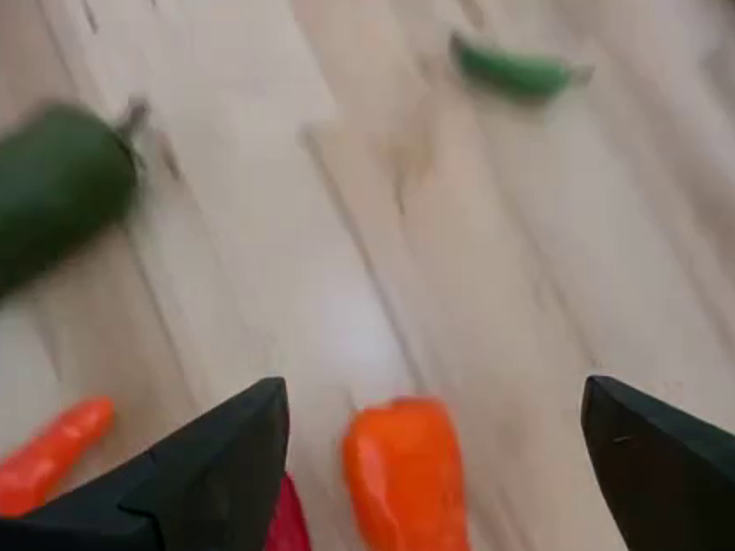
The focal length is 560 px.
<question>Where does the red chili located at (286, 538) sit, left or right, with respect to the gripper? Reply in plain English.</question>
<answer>Relative to the end effector, the red chili located at (286, 538) falls on the left.</answer>
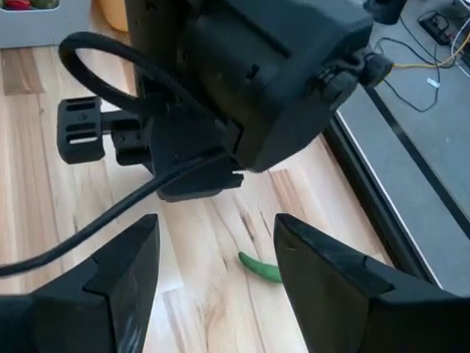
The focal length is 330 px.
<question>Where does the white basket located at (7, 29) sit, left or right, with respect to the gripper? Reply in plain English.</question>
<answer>Relative to the end effector, the white basket located at (7, 29) falls on the left.</answer>
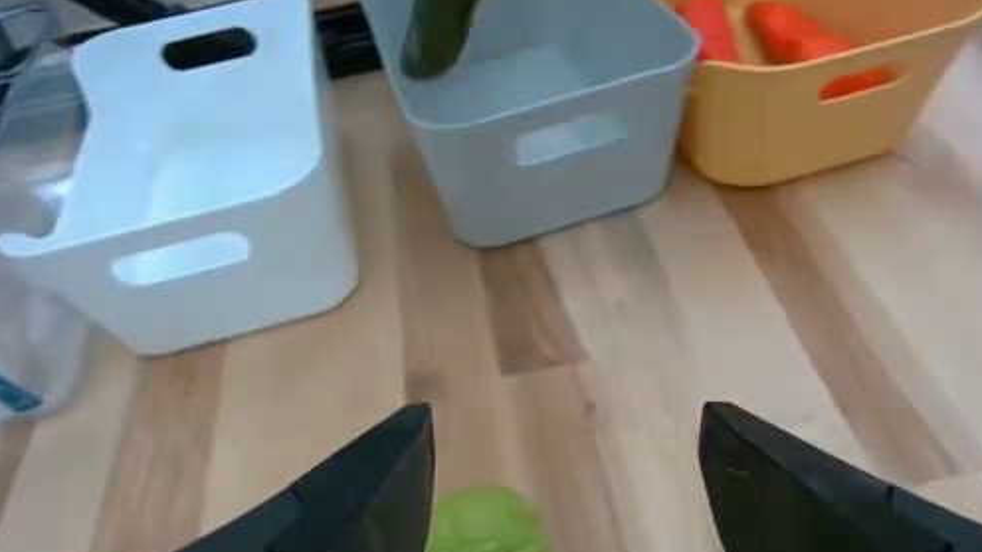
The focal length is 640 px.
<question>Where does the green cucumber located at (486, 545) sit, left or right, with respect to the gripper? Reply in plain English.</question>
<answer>Relative to the end effector, the green cucumber located at (486, 545) falls on the left.</answer>
